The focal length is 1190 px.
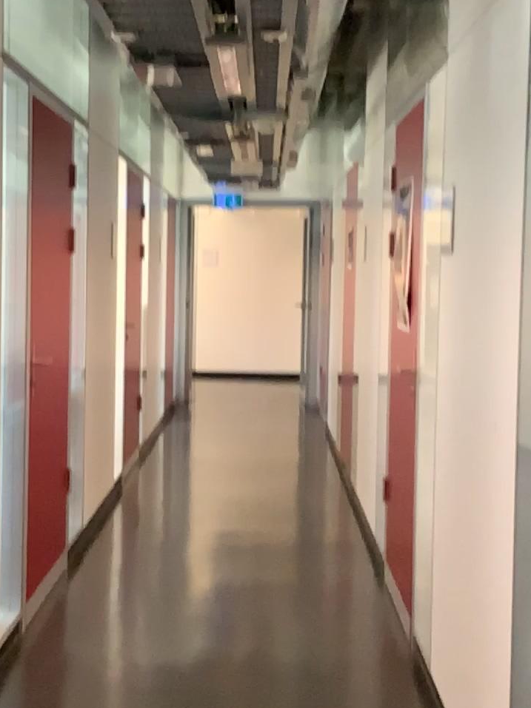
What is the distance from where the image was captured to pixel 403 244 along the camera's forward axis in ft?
15.5

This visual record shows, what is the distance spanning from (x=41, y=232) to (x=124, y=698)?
181 cm

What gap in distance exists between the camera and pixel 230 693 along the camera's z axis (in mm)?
4219

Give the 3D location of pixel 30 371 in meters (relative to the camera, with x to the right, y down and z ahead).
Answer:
(-0.92, 0.07, 4.60)

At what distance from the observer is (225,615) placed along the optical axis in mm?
4929

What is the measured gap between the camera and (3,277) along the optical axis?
13.9 ft

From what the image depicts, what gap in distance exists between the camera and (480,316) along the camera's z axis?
352cm

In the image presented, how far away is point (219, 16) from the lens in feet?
14.1

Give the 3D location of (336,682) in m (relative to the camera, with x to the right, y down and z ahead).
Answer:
(0.25, 1.20, 4.40)

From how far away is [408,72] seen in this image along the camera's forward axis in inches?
179

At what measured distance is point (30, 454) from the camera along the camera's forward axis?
4632mm

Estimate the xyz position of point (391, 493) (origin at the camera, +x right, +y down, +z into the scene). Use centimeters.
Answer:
(50, 56, 484)

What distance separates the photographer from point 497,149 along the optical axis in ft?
10.5
